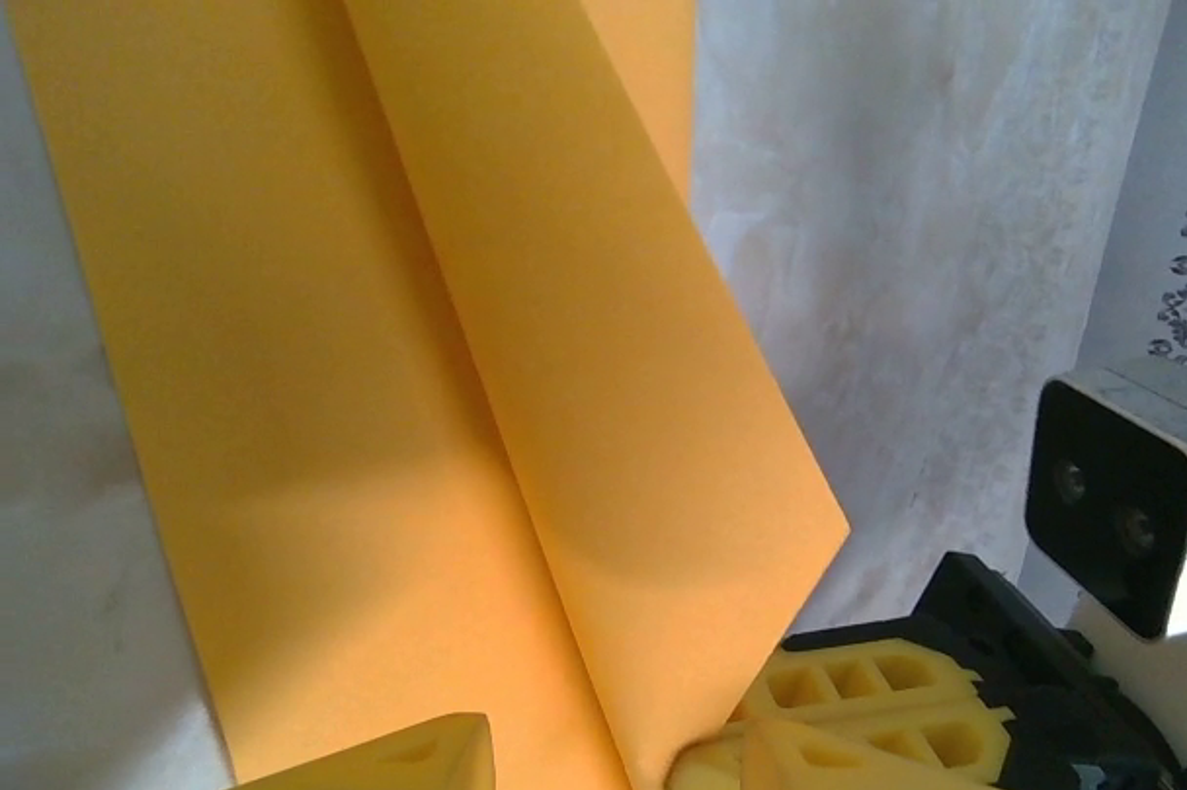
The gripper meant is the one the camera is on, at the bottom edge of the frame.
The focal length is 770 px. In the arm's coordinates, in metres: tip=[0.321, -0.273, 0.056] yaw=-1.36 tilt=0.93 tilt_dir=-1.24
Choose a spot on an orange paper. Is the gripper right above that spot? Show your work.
Orange paper: pixel (373, 391)
Going straight down, the gripper lands at: (411, 644)
Gap right in the image ≈ -0.002 m
Gap up in the image ≈ 0.039 m
Image right, in the arm's axes = (cos(yaw), sin(yaw)) = (cos(-1.36), sin(-1.36)) = (0.209, -0.978)
Image up, in the arm's axes = (-sin(yaw), cos(yaw)) = (0.978, 0.209)
Move = gap right × image right + gap up × image up = -0.002 × (0.209, -0.978) + 0.039 × (0.978, 0.209) = (0.038, 0.010) m
New position = tip + move = (0.321, -0.273) + (0.038, 0.010) = (0.359, -0.263) m
Distance to move = √(0.038² + 0.010²) = 0.039 m
Lined up (within 0.02 m)? 0.039 ≥ 0.02, so no
